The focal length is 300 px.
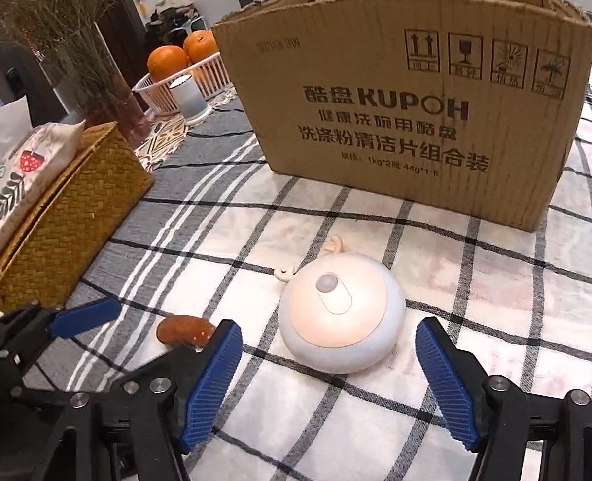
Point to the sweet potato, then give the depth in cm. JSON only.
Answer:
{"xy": [185, 329], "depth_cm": 19.2}

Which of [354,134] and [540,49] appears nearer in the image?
[540,49]

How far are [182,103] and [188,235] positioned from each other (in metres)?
0.259

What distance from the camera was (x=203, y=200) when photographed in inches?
11.47

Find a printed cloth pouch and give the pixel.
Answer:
(17, 190)

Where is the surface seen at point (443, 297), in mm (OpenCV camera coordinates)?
(87, 34, 163)

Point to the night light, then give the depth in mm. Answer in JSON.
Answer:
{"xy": [341, 322], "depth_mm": 142}

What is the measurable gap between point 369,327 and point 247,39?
0.186m

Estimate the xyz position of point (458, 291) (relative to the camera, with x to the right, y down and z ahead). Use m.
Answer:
(0.097, 0.031, 0.162)

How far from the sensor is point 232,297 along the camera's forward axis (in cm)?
21.0

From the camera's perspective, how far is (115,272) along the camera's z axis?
0.270 meters

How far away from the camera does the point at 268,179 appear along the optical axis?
280 mm

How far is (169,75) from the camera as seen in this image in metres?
0.427

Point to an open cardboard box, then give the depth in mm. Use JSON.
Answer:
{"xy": [414, 112], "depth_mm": 150}

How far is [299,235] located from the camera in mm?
227

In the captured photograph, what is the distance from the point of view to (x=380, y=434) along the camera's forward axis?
0.129m

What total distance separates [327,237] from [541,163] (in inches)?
5.98

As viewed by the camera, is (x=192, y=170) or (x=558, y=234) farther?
(x=192, y=170)

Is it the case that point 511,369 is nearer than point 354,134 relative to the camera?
Yes

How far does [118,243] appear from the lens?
0.299 m

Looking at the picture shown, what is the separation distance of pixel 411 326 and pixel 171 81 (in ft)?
1.651
